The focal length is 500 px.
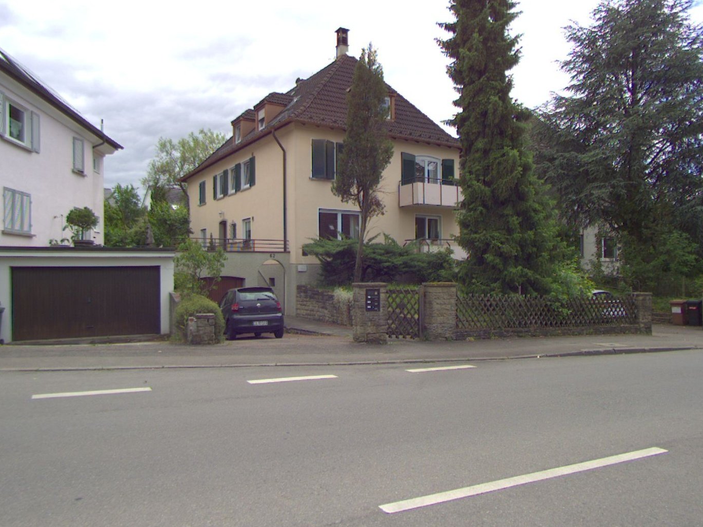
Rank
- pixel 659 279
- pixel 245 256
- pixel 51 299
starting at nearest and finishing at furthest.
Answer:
1. pixel 51 299
2. pixel 245 256
3. pixel 659 279

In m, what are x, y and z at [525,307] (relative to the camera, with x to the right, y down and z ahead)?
(4.59, 1.14, 13.83)

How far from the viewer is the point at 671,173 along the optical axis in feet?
79.4

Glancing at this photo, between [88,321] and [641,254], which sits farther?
[641,254]

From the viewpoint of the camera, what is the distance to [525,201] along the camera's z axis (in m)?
14.8

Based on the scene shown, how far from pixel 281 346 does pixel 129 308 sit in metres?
7.33

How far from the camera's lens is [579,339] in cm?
1281

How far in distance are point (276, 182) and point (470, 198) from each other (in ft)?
31.3

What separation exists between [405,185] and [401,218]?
5.35 feet

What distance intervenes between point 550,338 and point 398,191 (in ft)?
40.0

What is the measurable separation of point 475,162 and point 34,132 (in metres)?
15.1

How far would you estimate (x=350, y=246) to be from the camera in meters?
19.6

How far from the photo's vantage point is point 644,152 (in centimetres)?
2573

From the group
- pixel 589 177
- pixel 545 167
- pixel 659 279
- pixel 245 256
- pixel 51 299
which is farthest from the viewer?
pixel 589 177

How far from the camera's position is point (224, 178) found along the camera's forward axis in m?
26.7

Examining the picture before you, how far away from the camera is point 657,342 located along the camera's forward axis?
12.9 meters

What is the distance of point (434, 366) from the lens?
906 centimetres

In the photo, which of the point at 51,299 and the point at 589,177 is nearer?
the point at 51,299

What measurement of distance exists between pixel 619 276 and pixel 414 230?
9.29 meters

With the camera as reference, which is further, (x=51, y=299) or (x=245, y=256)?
(x=245, y=256)

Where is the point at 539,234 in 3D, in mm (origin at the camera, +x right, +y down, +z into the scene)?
(5439, -822, 15236)

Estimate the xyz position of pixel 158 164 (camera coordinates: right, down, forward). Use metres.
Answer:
(-19.97, -9.85, 50.83)

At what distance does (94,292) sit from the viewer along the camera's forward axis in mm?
14924
